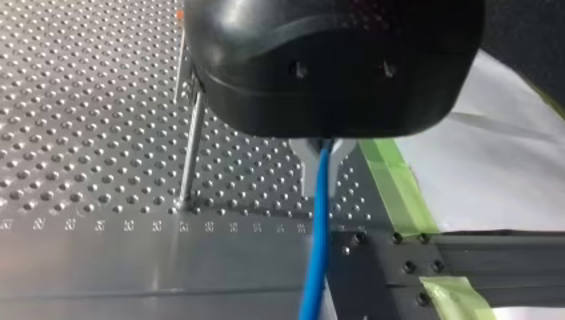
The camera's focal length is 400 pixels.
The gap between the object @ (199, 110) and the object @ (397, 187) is 191mm.
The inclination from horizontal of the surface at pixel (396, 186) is 0°.
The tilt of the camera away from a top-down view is 48°.
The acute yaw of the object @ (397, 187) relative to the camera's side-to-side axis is 80°.
